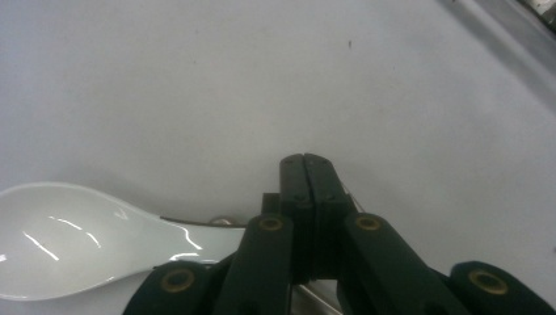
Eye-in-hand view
Q: Depth reading at the spoon near 71,239?
A: 9.0 cm
Q: Can you estimate how far the spoon near 71,239 is from point 201,83?
A: 7.8 cm
Q: Hey, which is nearer the camera, point 108,260 or point 201,83?
A: Point 108,260
Q: need distance point 462,198 to point 54,167
A: 17.5 cm
Q: please estimate depth for point 54,167
A: 12.8 cm
Q: Estimate depth: point 502,145.
A: 11.5 cm
Q: Roughly how far is point 502,145 from point 108,260 in the actual scene?
A: 15.2 cm
Q: How far off is point 329,121 from whoever took this picture?
A: 12.2 cm
